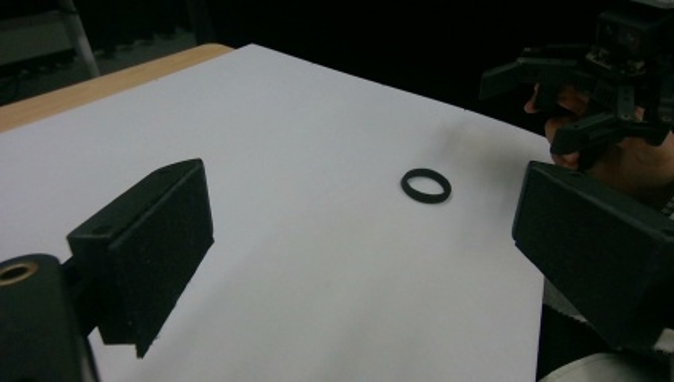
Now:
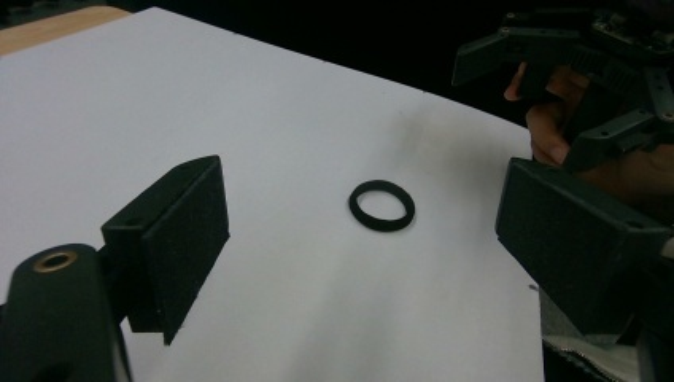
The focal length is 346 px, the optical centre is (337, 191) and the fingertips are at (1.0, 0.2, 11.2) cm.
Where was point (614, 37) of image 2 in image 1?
[600, 65]
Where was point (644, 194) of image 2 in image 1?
[643, 189]
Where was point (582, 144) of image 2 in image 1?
[562, 134]
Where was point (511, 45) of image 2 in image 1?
[525, 70]
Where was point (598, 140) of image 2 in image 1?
[571, 131]
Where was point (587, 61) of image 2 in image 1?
[583, 82]
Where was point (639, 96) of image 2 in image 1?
[613, 105]
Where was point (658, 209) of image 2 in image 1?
[656, 201]
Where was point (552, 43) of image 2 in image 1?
[557, 69]
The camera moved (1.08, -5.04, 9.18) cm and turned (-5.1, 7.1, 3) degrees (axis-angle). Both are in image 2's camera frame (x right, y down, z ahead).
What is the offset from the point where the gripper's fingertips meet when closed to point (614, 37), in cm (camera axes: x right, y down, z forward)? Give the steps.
Match in image 1: (600, 65)
Lens distortion: small
Corrected for the turn = (600, 65) rotated by (5.1, -7.1, -3) degrees = (539, 29)
Parallax in x = 539 - 614 = -75 px
Pixels from centre = 539 - 337 = 202 px
Depth = (focal length · move right - pixels from centre · move ahead) / parallax = (346 · 1.08 - 202 · 9.18) / (-75) = (373.68 - 1854.36) / (-75) = -1480.68 / (-75) = 19.7 cm
Right of the camera ≈ 15.9 cm
Down from the camera ≈ -8.9 cm
From the fingertips = (right, down, depth) - fingertips = (15.9, -8.9, 19.7) - (1.0, 0.2, 11.2) = (14.9, -9.1, 8.5) cm
Between the fingers? no
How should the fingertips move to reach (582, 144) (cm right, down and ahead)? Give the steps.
Match in image 1: (562, 134)
Lens distortion: small
Corrected for the turn = (562, 134) rotated by (5.1, -7.1, -3) degrees = (505, 97)
Parallax in x = 505 - 582 = -77 px
Pixels from centre = 505 - 337 = 168 px
Depth = (focal length · move right - pixels from centre · move ahead) / parallax = (346 · 1.08 - 168 · 9.18) / (-77) = (373.68 - 1542.24) / (-77) = -1168.56 / (-77) = 15.2 cm
Right of the camera = (x - centre x) · depth / focal length = (582 - 337) · 15.2 / 346 = 10.8 cm
Down from the camera = (y - centre y) · depth / focal length = (144 - 191) · 15.2 / 346 = -2.1 cm
From the fingertips = (right, down, depth) - fingertips = (10.8, -2.1, 15.2) - (1.0, 0.2, 11.2) = (9.8, -2.3, 4.0) cm
Between the fingers? no
